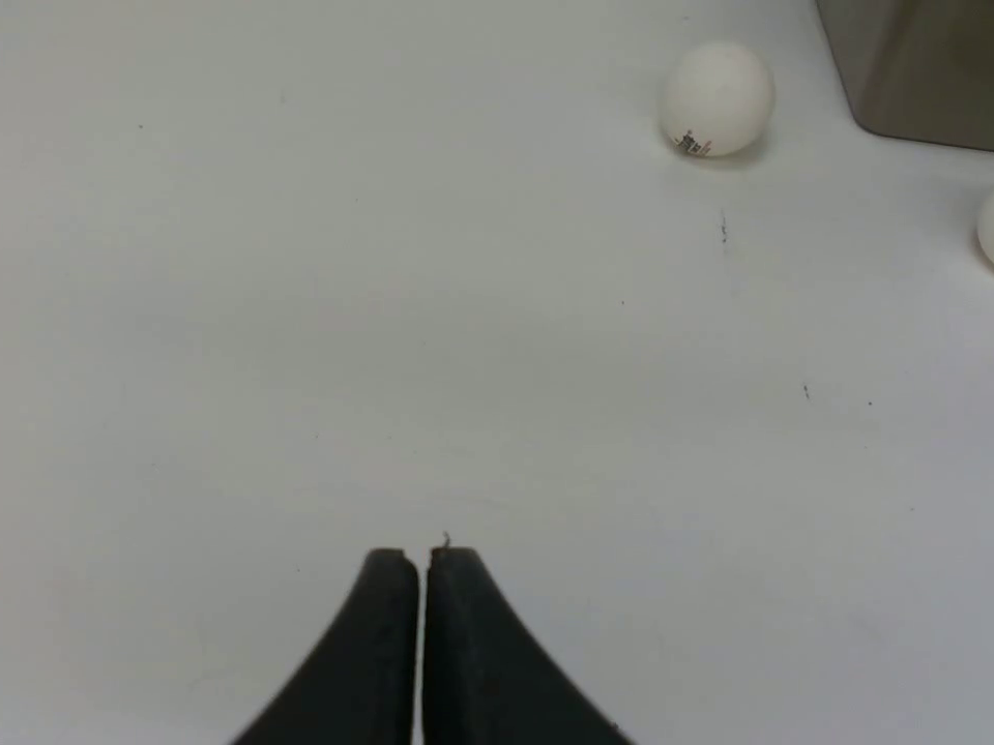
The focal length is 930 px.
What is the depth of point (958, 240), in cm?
33.3
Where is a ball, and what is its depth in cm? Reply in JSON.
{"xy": [715, 105], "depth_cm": 32.3}
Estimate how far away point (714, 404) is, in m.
0.28
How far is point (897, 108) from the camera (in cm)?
34.9
